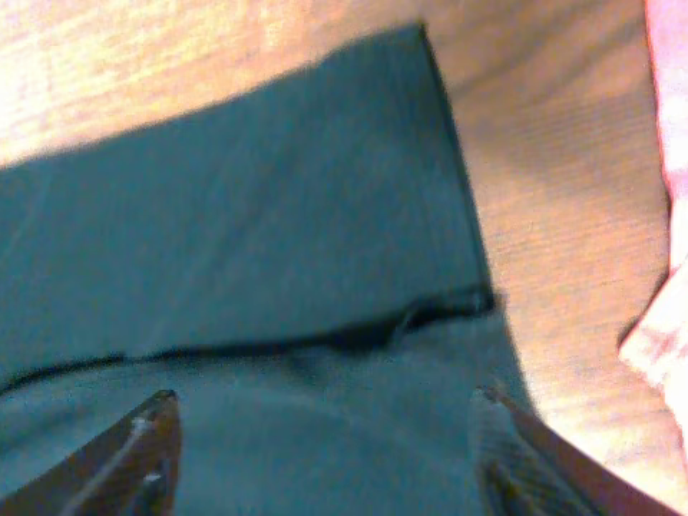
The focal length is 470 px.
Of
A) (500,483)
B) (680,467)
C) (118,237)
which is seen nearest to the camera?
(500,483)

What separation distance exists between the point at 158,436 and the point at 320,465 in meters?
0.182

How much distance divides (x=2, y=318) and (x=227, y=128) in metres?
0.196

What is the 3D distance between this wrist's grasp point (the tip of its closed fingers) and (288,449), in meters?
0.170

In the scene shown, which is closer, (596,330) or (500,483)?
(500,483)

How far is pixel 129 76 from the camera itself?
0.867 feet

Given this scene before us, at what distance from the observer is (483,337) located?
22.5cm

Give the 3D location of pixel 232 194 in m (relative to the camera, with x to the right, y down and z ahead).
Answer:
(-0.061, -0.035, 0.252)

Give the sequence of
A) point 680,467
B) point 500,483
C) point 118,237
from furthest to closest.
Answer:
point 118,237
point 680,467
point 500,483

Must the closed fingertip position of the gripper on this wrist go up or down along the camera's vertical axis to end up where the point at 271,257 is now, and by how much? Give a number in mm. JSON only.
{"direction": "up", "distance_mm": 35}

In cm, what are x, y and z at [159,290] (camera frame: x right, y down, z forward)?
(-10.6, 1.9, 26.3)

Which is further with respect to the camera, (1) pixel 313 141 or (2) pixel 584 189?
(1) pixel 313 141

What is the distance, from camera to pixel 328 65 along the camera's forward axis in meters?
0.238

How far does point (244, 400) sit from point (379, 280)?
0.100m

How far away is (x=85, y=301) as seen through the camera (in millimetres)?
275

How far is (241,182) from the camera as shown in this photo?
0.822 ft

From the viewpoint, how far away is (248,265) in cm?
25.1

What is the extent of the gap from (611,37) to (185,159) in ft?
0.714

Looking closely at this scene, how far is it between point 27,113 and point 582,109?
31.5 cm

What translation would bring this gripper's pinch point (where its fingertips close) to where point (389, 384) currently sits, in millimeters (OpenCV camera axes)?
(27, 29, 141)

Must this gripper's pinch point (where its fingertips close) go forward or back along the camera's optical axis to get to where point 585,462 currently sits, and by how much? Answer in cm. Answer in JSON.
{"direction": "back", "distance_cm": 2.8}

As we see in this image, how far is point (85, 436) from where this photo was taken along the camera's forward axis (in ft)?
0.906

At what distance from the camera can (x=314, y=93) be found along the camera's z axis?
0.789 feet

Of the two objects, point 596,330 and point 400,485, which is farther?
point 400,485

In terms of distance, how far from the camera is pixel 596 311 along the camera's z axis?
215mm

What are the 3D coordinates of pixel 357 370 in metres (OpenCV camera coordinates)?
(0.007, 0.058, 0.239)

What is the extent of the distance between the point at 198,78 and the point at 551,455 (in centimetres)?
25.2
